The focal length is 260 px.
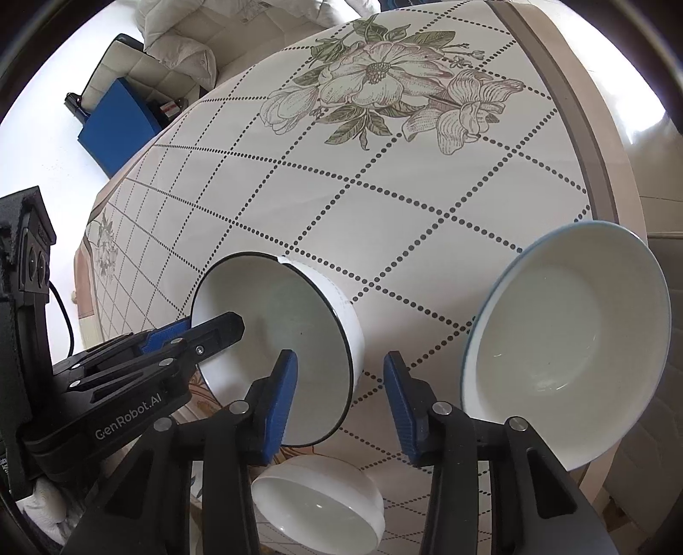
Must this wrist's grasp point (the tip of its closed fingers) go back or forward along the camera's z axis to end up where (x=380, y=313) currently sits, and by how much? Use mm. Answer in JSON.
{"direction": "forward", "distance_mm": 36}

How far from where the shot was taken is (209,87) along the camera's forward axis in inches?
23.80

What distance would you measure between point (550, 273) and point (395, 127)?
0.434 feet

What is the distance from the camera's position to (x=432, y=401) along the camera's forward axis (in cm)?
8.1

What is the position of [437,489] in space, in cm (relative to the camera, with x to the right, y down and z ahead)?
(2.4, 4.8, 4.7)

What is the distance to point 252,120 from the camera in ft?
0.610

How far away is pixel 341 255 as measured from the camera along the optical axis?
17.1 centimetres

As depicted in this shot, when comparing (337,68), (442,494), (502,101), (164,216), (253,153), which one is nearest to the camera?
(442,494)

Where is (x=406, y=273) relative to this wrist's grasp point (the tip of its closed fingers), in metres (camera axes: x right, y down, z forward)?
(0.039, -0.047, 0.027)

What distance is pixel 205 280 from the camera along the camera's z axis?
14.2 cm

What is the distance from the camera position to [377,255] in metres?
0.161

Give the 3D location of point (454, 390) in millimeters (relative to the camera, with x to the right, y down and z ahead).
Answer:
(75, 65, 151)

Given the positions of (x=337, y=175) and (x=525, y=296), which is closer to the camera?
(x=525, y=296)

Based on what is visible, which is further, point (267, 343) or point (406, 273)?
point (267, 343)

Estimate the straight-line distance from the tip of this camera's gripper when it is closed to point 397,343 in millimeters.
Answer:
50

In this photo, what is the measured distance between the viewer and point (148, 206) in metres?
0.266

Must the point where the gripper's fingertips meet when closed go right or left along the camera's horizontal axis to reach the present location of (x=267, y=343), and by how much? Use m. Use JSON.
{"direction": "left", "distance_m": 0.055}

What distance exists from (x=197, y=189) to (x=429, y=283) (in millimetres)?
228

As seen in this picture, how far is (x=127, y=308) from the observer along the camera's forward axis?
1.073 feet

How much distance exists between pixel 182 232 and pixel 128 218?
178 mm

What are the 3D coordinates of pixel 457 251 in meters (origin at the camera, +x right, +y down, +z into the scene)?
(0.069, -0.023, 0.142)

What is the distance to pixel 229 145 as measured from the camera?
0.199 meters

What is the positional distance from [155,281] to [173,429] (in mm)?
280

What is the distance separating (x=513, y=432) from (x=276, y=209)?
0.193m

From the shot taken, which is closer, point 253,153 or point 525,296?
point 525,296

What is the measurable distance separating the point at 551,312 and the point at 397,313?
0.331ft

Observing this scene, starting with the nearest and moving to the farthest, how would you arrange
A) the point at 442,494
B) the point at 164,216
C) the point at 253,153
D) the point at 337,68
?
the point at 442,494 < the point at 337,68 < the point at 253,153 < the point at 164,216
